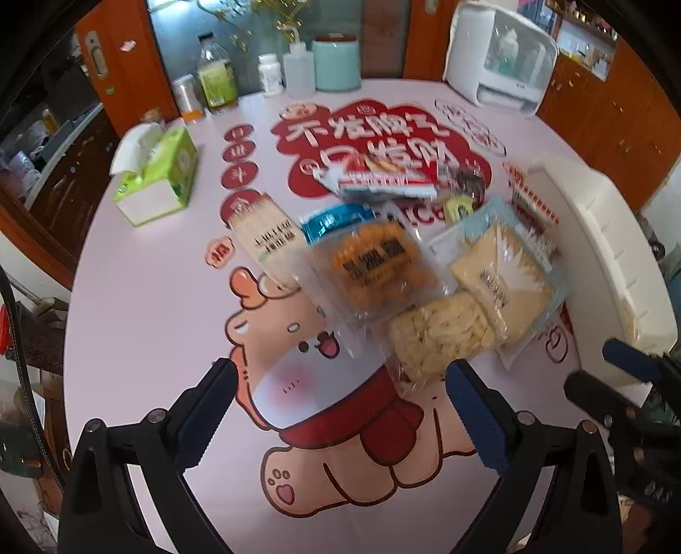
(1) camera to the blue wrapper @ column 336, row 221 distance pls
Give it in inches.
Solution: around 9.9 in
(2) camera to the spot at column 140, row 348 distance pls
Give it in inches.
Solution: around 8.5 in
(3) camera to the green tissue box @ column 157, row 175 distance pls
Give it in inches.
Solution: around 9.5 in
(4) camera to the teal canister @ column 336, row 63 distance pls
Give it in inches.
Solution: around 15.2 in
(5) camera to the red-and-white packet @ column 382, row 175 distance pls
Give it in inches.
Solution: around 9.0 in
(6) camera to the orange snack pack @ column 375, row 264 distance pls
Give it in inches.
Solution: around 8.2 in
